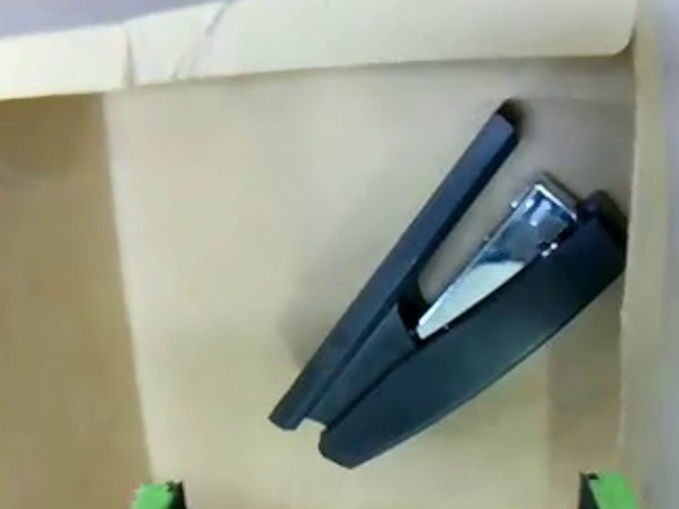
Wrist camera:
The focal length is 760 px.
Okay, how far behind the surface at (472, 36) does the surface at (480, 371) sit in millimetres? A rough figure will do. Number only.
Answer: 76
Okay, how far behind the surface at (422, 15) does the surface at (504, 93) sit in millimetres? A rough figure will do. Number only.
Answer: 79
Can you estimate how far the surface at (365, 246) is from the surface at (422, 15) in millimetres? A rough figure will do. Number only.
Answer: 114
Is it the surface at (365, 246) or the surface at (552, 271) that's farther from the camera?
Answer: surface at (365, 246)
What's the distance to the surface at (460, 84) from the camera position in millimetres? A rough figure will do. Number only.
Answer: 221
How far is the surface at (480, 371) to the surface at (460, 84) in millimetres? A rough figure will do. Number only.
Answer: 84
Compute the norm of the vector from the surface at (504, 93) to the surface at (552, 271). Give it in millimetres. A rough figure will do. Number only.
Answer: 55
